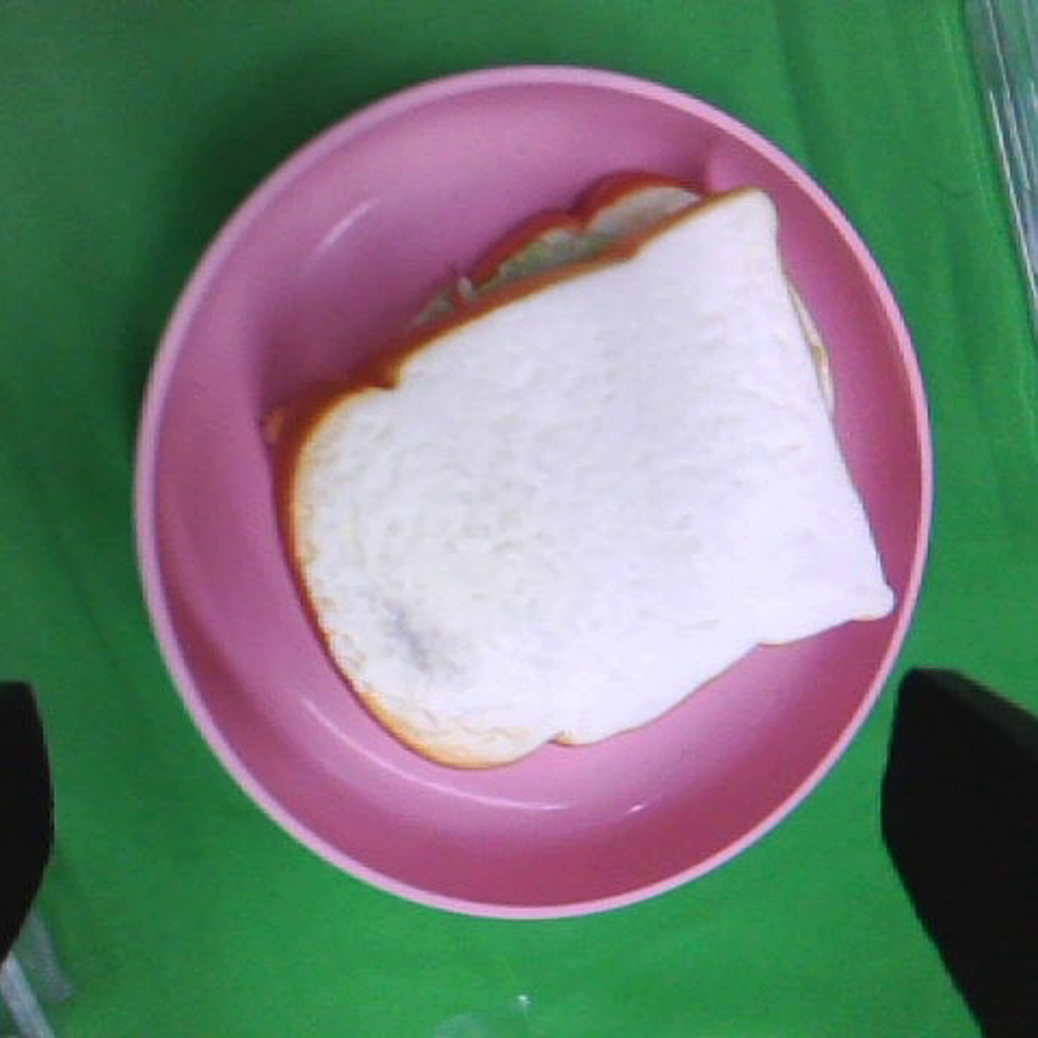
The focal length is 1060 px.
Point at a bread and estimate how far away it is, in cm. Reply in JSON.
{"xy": [584, 498], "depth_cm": 24.6}
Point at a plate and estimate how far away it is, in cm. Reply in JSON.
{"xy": [344, 243], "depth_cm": 26.1}
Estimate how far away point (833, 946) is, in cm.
34.2
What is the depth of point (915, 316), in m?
0.32
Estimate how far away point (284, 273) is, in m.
0.26
